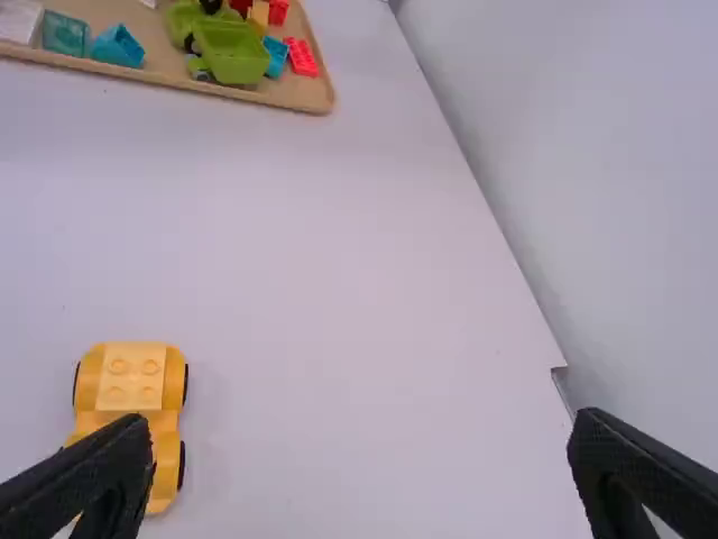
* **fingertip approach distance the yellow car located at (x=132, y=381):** 4.7 in
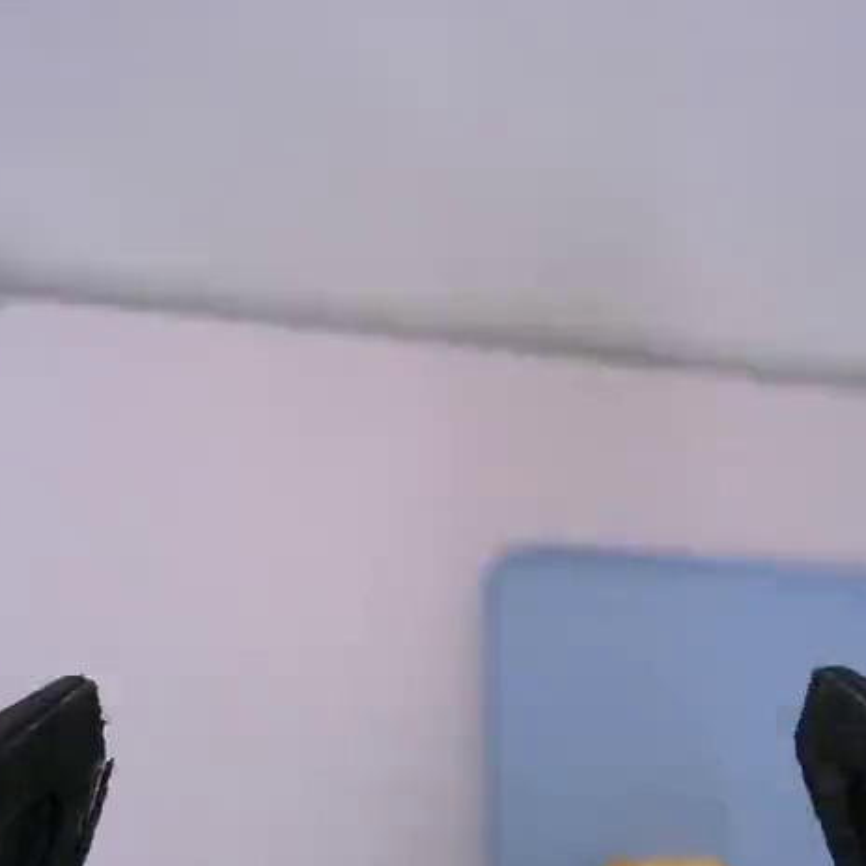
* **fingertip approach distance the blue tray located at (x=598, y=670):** 8.2 in
